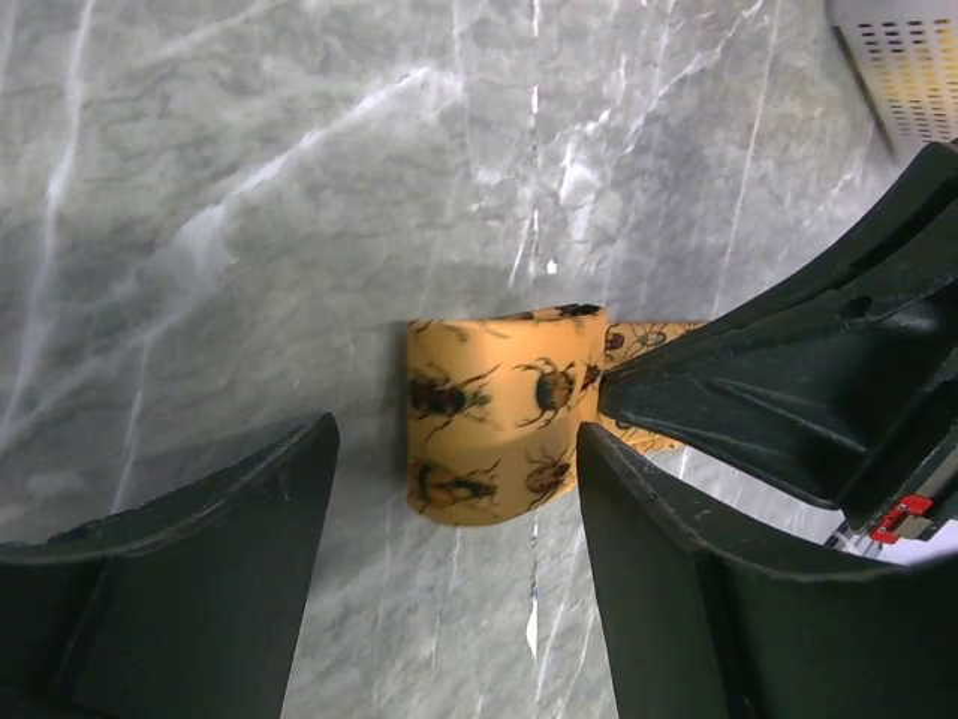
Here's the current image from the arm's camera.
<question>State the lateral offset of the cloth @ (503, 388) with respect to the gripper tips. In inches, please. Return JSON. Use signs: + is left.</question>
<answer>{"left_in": -0.5}</answer>
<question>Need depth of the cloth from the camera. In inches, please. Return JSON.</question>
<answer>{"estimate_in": 5.9}</answer>
